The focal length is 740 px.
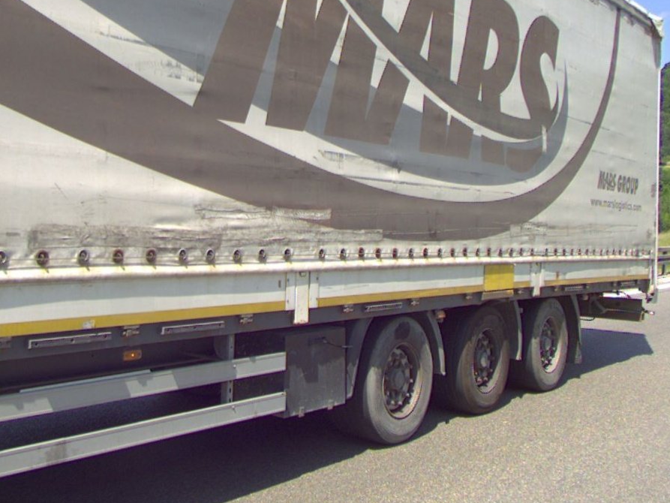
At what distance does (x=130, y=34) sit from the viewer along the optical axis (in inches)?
131

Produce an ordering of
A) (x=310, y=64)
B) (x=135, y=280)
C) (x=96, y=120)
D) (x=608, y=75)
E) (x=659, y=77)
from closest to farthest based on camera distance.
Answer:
(x=96, y=120) → (x=135, y=280) → (x=310, y=64) → (x=608, y=75) → (x=659, y=77)

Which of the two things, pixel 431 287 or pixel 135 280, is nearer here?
pixel 135 280

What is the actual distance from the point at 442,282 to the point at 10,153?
3.59 meters

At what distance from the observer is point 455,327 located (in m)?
6.24

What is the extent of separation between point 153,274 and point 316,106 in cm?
152

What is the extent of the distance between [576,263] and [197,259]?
4.99 metres

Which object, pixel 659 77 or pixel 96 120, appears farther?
pixel 659 77

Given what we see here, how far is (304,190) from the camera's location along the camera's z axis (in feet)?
14.4

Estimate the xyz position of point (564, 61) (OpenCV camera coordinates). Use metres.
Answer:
(2.07, -1.70, 7.46)

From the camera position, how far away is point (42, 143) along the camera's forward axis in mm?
2973

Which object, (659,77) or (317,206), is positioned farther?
(659,77)

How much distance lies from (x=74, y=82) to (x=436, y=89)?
3.16 meters

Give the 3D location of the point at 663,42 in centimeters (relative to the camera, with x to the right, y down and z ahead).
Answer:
(380, -240, 975)

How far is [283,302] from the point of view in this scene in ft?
13.9

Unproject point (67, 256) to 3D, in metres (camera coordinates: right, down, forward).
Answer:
(-1.15, 0.02, 3.08)

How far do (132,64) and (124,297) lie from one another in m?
1.04

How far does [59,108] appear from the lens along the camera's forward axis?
3.02 m

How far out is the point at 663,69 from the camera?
9866 mm

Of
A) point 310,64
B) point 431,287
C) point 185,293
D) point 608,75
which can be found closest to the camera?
point 185,293

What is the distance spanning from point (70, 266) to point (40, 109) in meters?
0.66

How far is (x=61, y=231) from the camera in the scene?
3055 mm

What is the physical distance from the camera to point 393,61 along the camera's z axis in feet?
16.9
